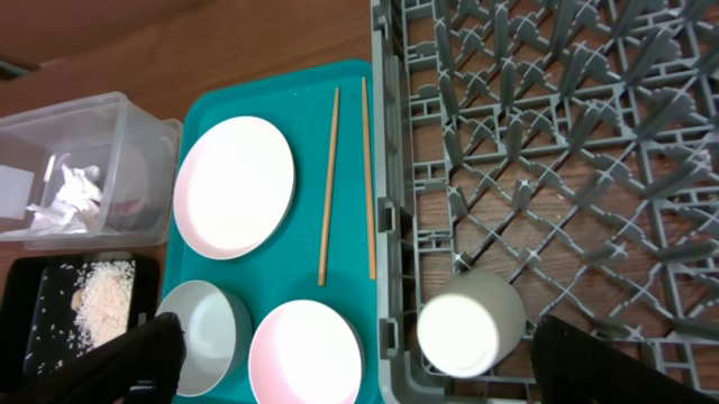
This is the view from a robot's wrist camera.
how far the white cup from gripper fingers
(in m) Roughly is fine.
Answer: Approx. 0.17 m.
